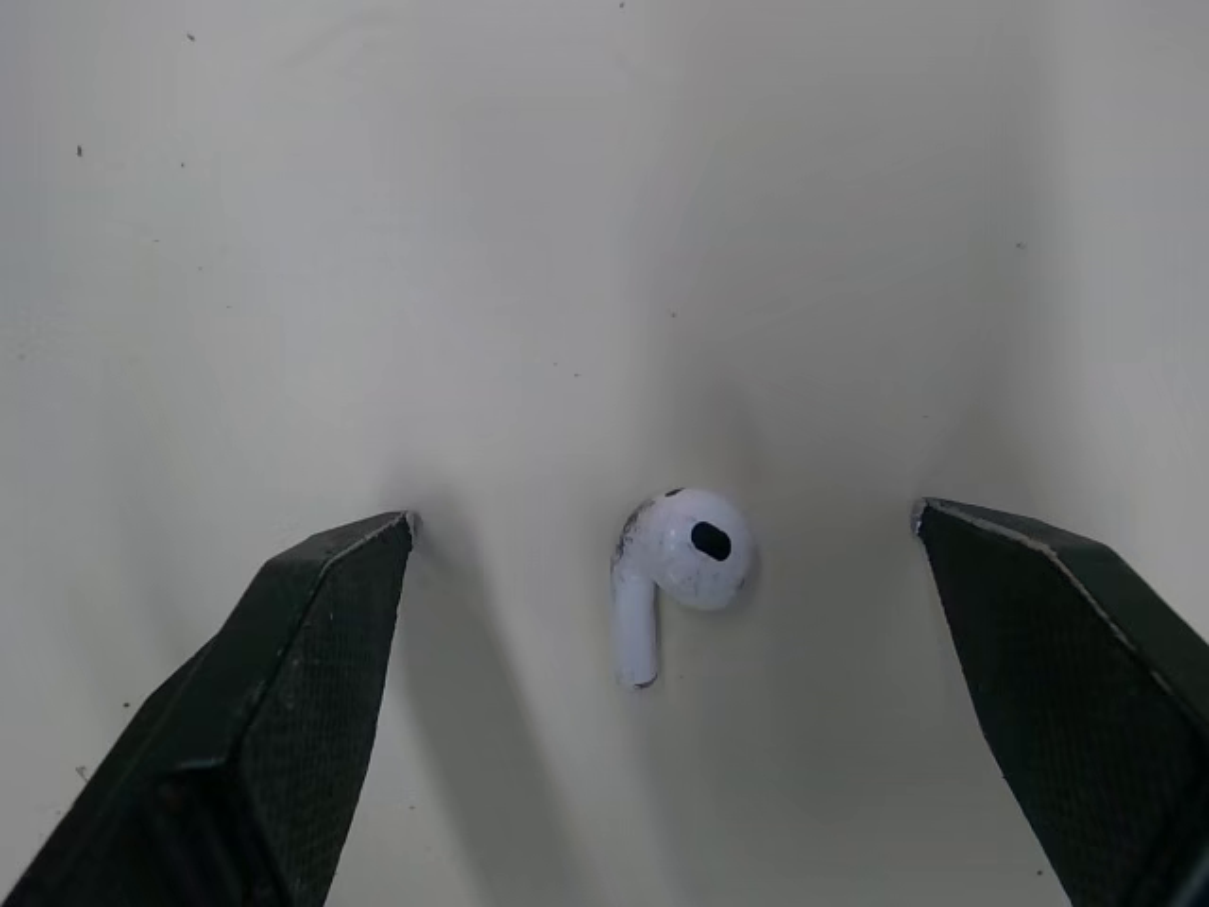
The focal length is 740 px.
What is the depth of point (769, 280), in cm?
9.5
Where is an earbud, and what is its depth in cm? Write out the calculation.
Location: (686, 543)
Endpoints: (614, 626), (731, 506)
Size in pixels = √((731 - 614)² + (626 - 506)²) = 168 px
Physical size ≈ 2.3 cm
Distance from the camera = focal length × physical size / size in pixels = 740 × 2.3 / 168 = 10.1 cm
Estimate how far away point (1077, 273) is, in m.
0.095
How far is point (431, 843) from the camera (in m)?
0.114
